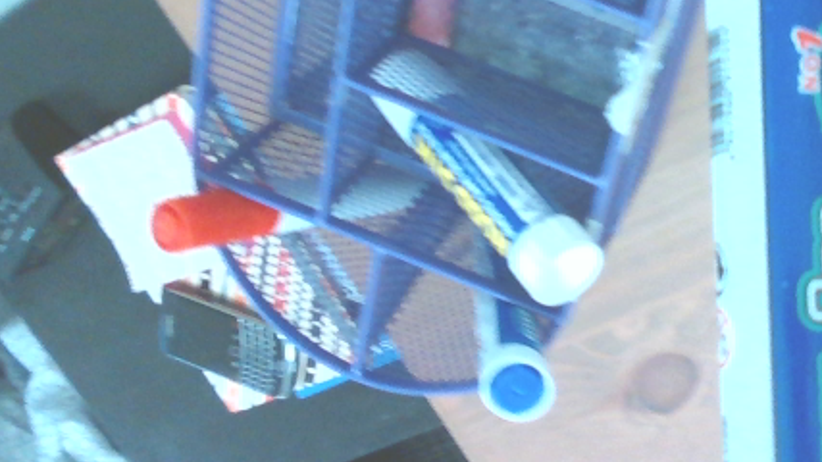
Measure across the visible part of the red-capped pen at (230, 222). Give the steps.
Actual size ≈ 1.4 cm
Edge pixels: (224, 190), (234, 241)
Size in pixels = sqrt((234 - 224)^2 + (241 - 190)^2) = 52 px
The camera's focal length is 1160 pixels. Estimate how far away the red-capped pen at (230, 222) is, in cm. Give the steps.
Depth = focal length * actual size / size in pixels = 1160 * 1.4 / 52 = 31.2 cm
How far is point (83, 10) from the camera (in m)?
0.819
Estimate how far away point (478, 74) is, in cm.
33.2
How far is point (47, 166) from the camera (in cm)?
83.0
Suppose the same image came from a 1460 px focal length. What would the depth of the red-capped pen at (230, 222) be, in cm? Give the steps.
Depth = focal length * actual size / size in pixels = 1460 * 1.4 / 52 = 39.3 cm
